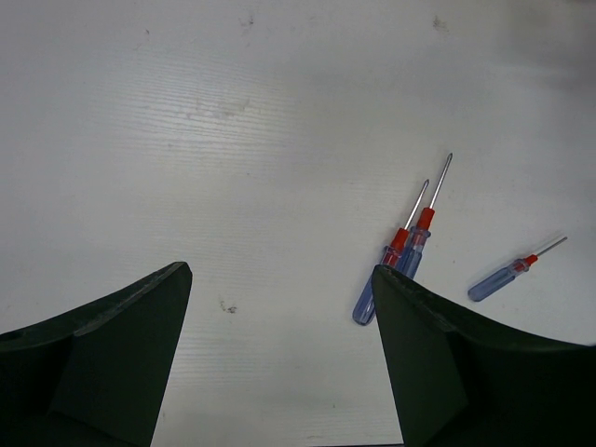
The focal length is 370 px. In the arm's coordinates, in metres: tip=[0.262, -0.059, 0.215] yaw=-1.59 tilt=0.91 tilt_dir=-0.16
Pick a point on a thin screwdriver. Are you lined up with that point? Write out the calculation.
Thin screwdriver: at (507, 274)
Where the gripper would land, going straight down: (252, 249)
Gap right in the picture ~ 0.266 m
Gap up in the picture ~ -0.028 m
Picture right, in the arm's axes = (cos(yaw), sin(yaw)) = (cos(-1.59), sin(-1.59)) = (-0.019, -1.000)
Picture up, in the arm's axes = (-sin(yaw), cos(yaw)) = (1.000, -0.019)
Move = gap right * picture right + gap up * picture up = 0.266 * (-0.019, -1.000) + (-0.028) * (1.000, -0.019) = (-0.033, -0.265) m
Target = tip + move = (0.262, -0.059) + (-0.033, -0.265) = (0.229, -0.324) m
Distance to move = sqrt((-0.033)**2 + (-0.265)**2) = 0.267 m
Lined up (within 0.02 m)? 0.267 >= 0.02, so no
